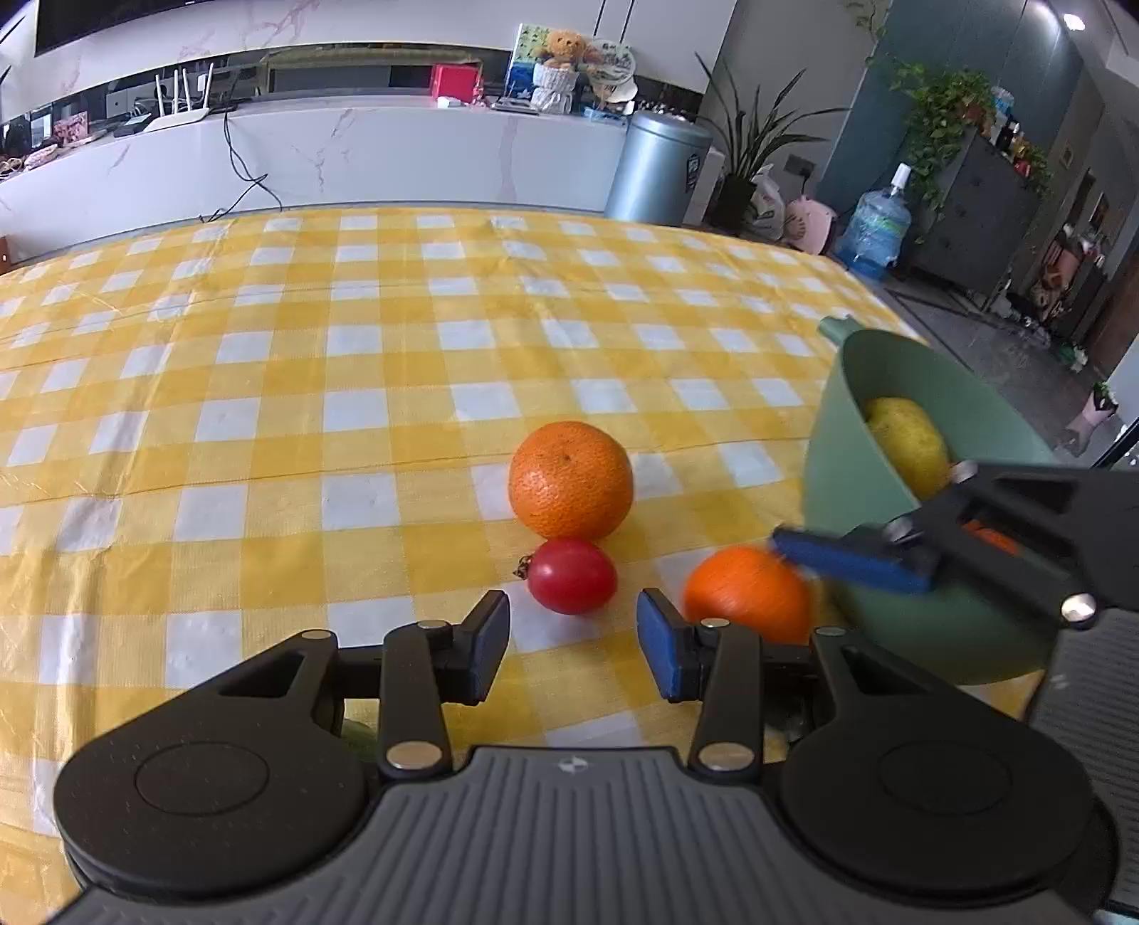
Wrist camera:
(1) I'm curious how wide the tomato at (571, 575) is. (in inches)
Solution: About 1.2 in.
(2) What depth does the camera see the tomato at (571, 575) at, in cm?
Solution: About 17.5 cm.
